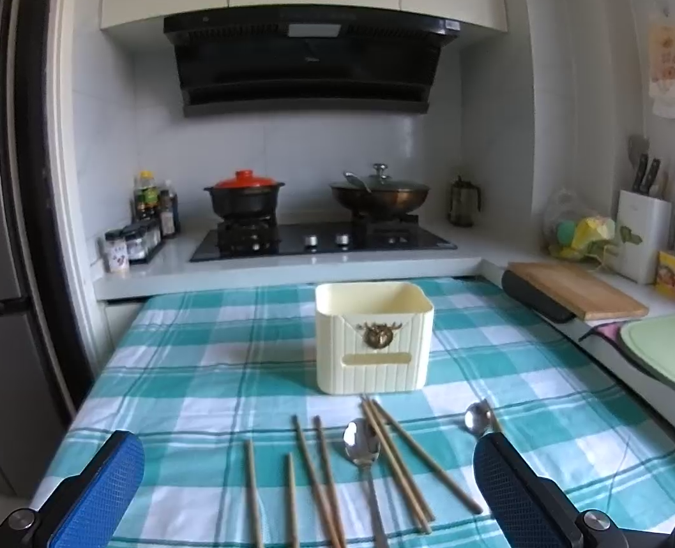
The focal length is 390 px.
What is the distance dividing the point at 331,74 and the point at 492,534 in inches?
52.41

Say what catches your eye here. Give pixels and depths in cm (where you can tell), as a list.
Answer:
- orange lid [244,180]: 114.9 cm
- cream ribbed utensil box [374,344]: 52.4 cm
- glass lid [387,182]
- black extractor hood [307,64]: 119.9 cm
- metal spoon [364,475]: 39.7 cm
- black gas hob [323,239]: 120.0 cm

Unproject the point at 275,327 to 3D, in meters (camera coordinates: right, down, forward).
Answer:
(-0.122, 0.105, 0.764)

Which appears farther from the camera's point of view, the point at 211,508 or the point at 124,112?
the point at 124,112

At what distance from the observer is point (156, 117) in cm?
130.3

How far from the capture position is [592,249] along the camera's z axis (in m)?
0.972

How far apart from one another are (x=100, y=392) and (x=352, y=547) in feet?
1.502

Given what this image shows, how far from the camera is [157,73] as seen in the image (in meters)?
1.253

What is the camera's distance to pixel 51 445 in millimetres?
911

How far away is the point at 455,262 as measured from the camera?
1036 millimetres

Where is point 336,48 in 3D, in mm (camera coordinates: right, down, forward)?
(12, -765, 1180)

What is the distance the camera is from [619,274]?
95.3cm

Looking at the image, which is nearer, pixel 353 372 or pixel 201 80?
pixel 353 372

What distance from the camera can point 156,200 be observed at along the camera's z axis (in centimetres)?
126.8

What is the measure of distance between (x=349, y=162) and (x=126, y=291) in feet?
3.123

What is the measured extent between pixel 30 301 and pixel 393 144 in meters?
1.354

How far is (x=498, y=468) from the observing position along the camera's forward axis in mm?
92

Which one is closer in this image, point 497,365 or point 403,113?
point 497,365
